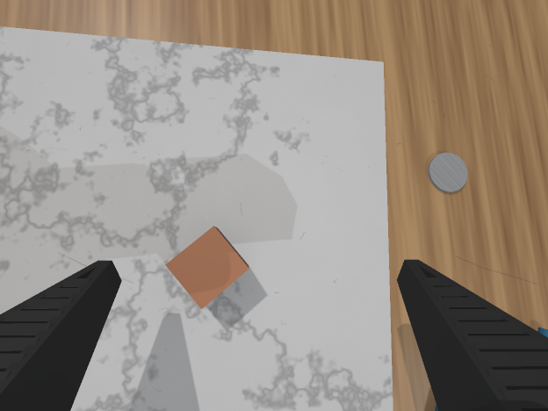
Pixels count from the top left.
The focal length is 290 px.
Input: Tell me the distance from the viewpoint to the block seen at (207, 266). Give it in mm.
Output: It's roughly 117 mm from the lens.
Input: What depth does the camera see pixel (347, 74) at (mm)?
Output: 158 mm.
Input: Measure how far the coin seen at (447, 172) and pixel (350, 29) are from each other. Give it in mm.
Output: That's roughly 96 mm.
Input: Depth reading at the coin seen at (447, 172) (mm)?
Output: Approximately 154 mm.
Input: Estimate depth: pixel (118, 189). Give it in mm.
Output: It's 137 mm away.
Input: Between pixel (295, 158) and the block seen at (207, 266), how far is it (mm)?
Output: Somewhere around 69 mm.
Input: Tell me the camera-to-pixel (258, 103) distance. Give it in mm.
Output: It's about 150 mm away.
